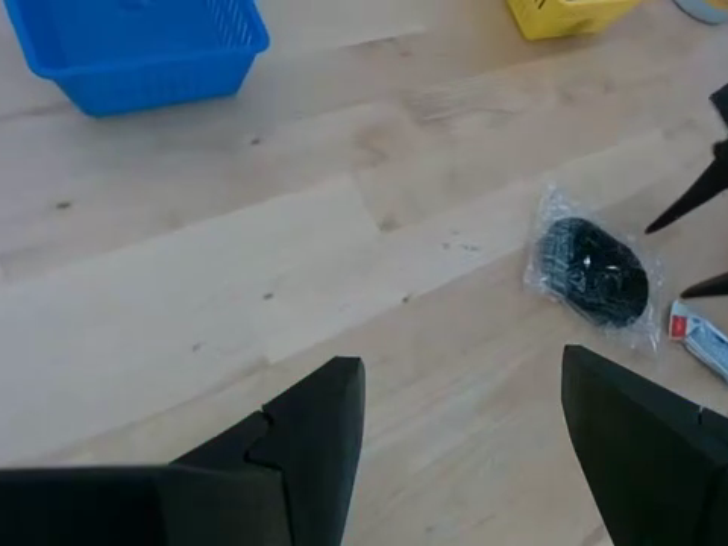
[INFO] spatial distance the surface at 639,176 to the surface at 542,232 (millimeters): 126
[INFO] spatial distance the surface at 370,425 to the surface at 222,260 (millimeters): 130
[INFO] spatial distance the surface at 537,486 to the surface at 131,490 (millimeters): 316
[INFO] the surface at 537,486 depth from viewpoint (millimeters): 301
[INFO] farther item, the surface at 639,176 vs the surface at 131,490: surface at 639,176
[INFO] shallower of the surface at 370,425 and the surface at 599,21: surface at 370,425
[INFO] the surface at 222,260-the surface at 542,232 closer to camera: surface at 222,260
